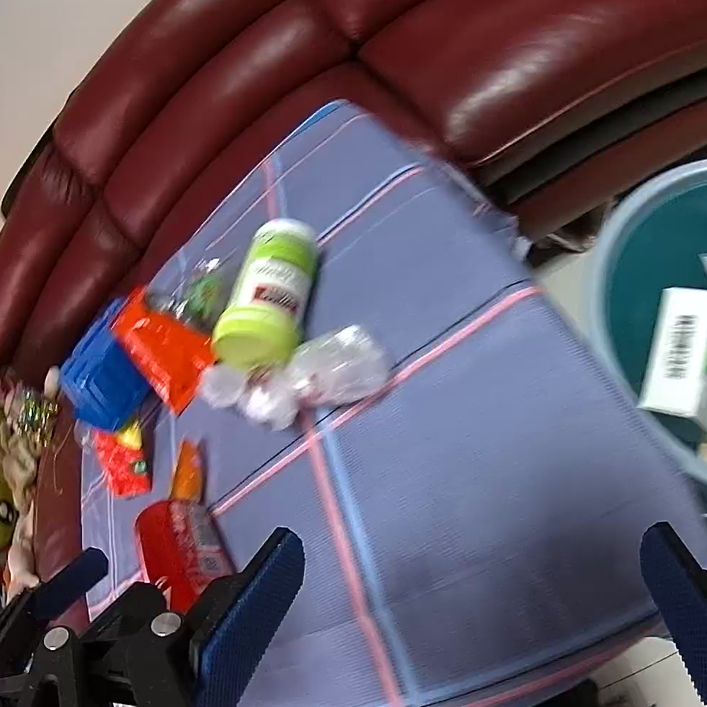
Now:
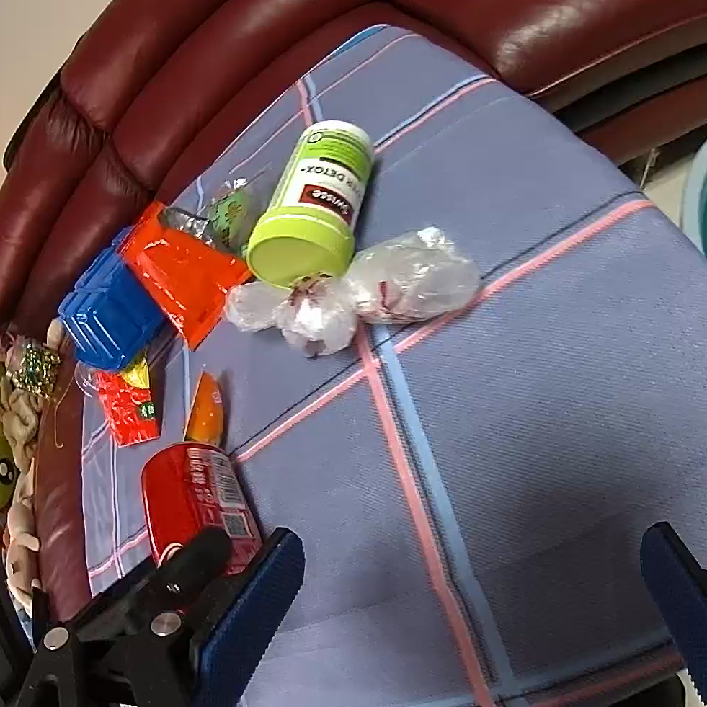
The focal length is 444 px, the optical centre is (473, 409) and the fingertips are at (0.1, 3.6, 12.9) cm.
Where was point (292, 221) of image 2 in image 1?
[244, 320]
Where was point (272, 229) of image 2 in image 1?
[230, 326]
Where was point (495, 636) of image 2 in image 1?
[404, 657]
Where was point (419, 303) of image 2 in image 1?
[340, 392]
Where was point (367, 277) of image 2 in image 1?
[304, 368]
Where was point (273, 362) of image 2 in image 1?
[241, 431]
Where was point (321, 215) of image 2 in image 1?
[269, 312]
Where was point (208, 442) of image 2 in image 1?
[189, 498]
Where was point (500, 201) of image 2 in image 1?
[414, 295]
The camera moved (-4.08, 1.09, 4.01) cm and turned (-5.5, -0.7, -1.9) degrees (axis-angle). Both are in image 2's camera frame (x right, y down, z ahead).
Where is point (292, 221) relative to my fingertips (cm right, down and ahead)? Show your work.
Same point in image 1: (244, 320)
Lens distortion: too large to triangulate
Depth ≈ 18.7 cm
Right of the camera ≈ -8.7 cm
Down from the camera ≈ -9.1 cm
From the fingertips = (right, down, depth) - fingertips = (-8.7, -9.1, 18.7) - (0.1, 3.6, 12.9) = (-8.8, -12.7, 5.8) cm
Is that point where the fingertips would close? no
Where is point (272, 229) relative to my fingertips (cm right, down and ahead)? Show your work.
Same point in image 1: (230, 326)
Lens distortion: too large to triangulate
Depth ≈ 18.7 cm
Right of the camera ≈ -9.7 cm
Down from the camera ≈ -8.8 cm
From the fingertips = (right, down, depth) - fingertips = (-9.7, -8.8, 18.7) - (0.1, 3.6, 12.9) = (-9.8, -12.4, 5.8) cm
Is that point where the fingertips would close? no
